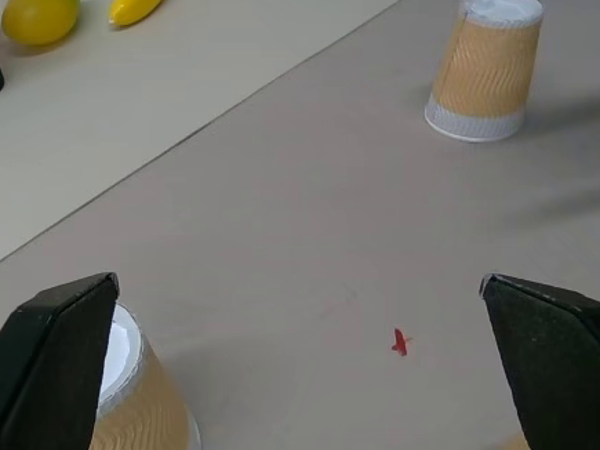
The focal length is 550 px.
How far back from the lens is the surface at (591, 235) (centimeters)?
33.8 centimeters from the camera.
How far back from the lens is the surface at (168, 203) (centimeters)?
36.3 centimeters from the camera.
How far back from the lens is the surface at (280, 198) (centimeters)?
36.5 centimeters from the camera.
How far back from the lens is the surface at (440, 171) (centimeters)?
38.1 centimeters from the camera.
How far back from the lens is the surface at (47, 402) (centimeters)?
6.6 centimeters from the camera.
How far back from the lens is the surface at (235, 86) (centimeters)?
46.7 centimeters from the camera.
